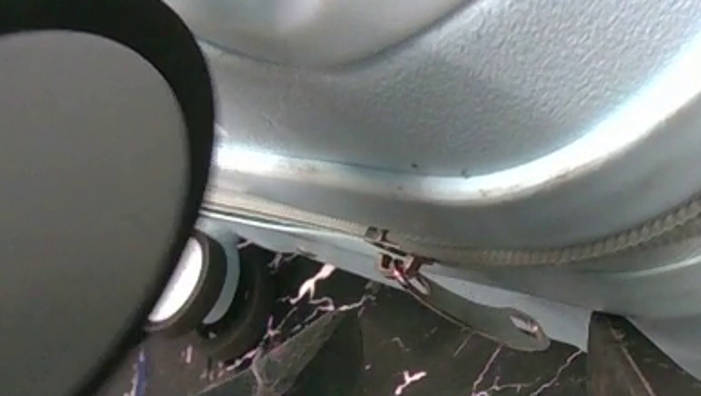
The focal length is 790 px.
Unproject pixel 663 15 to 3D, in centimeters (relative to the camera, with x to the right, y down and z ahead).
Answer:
(3.6, -2.1, 8.8)

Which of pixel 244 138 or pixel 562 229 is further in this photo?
pixel 244 138

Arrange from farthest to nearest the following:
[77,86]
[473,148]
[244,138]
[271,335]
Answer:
[271,335], [244,138], [473,148], [77,86]

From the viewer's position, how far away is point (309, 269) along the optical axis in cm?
41.2

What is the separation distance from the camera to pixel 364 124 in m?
0.12

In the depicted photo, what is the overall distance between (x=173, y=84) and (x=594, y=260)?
2.50 inches

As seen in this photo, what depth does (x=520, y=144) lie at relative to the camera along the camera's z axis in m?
0.10

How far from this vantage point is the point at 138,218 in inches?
3.96

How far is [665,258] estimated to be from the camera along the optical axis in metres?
0.11

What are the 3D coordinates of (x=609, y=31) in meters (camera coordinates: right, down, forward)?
(0.030, -0.020, 0.090)

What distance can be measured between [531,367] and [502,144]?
18.2cm

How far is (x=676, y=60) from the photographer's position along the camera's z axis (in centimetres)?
8.9

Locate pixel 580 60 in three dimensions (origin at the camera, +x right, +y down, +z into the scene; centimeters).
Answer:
(2.8, -1.7, 9.3)

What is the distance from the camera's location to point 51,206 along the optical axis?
0.299 ft

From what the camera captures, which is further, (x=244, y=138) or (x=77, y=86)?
(x=244, y=138)

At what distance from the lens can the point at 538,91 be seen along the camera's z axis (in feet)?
0.32

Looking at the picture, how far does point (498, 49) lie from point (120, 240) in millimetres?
50

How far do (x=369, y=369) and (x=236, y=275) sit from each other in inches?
4.51

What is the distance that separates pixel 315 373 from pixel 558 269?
4.1cm

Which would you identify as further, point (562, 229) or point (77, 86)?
point (562, 229)

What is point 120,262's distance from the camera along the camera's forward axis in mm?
100

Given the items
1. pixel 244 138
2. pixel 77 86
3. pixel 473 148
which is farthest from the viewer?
pixel 244 138

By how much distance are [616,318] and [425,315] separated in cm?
20.1
